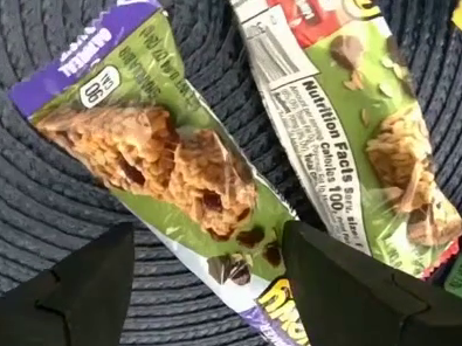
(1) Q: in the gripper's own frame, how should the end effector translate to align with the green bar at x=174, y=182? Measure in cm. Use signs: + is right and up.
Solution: (-1.1, +2.0)
